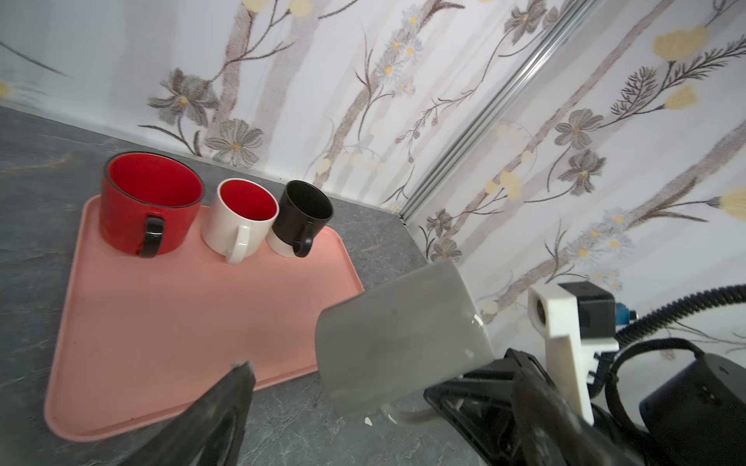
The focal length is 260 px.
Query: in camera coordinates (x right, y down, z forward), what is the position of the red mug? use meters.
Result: (-0.292, -0.049, 0.329)
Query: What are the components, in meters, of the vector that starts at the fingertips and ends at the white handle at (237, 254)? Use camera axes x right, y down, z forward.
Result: (-0.189, -0.021, 0.247)
